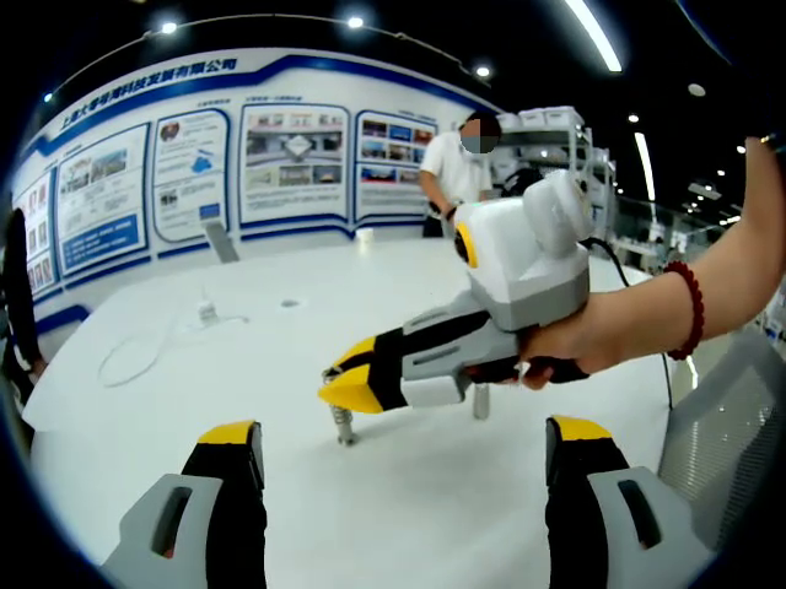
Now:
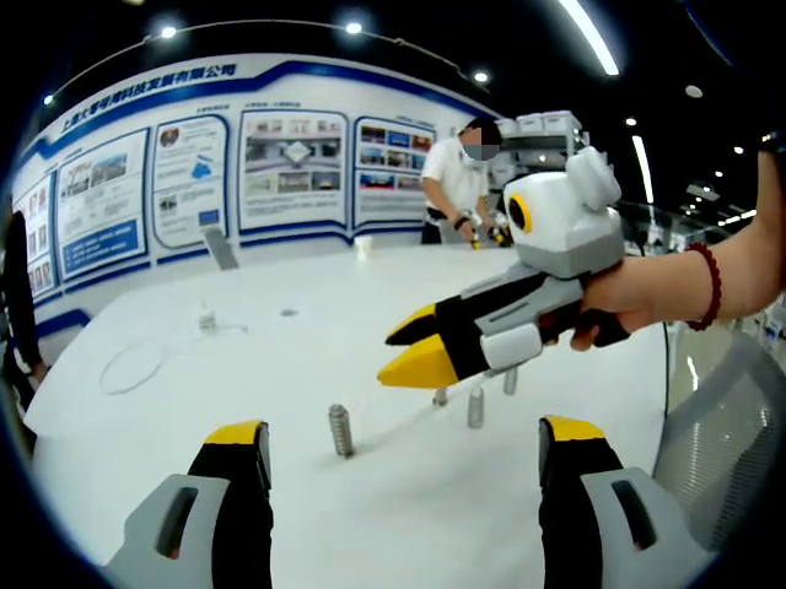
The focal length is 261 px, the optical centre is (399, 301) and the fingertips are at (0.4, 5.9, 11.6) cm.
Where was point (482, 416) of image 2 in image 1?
[487, 408]
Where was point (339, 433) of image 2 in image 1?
[340, 420]
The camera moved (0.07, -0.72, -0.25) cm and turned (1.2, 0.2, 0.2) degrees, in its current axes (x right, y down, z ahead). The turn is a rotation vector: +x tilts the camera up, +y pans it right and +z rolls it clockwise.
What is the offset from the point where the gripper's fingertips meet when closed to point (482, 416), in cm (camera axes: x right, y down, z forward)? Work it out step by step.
Same point in image 1: (487, 408)
Lens distortion: too large to triangulate
Depth by eye ≈ 23.9 cm
Right of the camera ≈ 8.4 cm
Down from the camera ≈ 11.9 cm
Offset = (right, down, depth) − fingertips = (8.4, 11.9, 23.9) − (0.4, 5.9, 11.6) = (8.0, 6.0, 12.3) cm
Between the fingers? no
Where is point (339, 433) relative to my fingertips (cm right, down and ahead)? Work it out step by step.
Same point in image 1: (340, 420)
Lens distortion: too large to triangulate
Depth by eye ≈ 18.8 cm
Right of the camera ≈ -4.9 cm
Down from the camera ≈ 10.8 cm
Offset = (right, down, depth) − fingertips = (-4.9, 10.8, 18.8) − (0.4, 5.9, 11.6) = (-5.3, 4.9, 7.2) cm
Between the fingers? no
